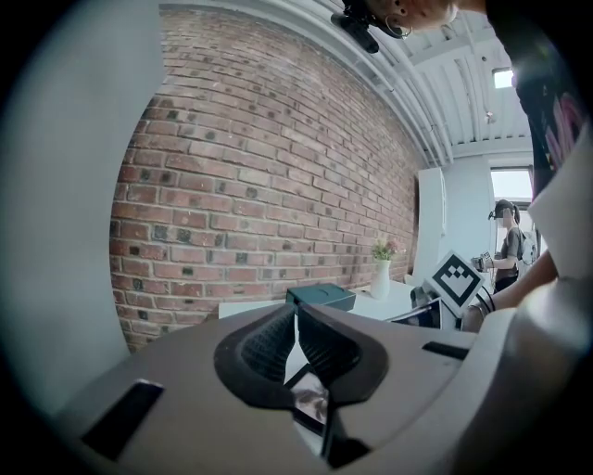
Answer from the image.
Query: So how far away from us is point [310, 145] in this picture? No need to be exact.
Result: Around 60 centimeters
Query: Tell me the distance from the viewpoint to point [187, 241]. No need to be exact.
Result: Around 39 centimeters
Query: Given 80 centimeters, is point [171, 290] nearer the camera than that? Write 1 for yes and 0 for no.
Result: 1
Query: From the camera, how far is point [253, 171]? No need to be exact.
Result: Around 48 centimeters
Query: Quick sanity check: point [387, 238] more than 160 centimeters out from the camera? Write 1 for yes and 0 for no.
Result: 0
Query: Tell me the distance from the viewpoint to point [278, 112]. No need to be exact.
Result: Around 50 centimeters
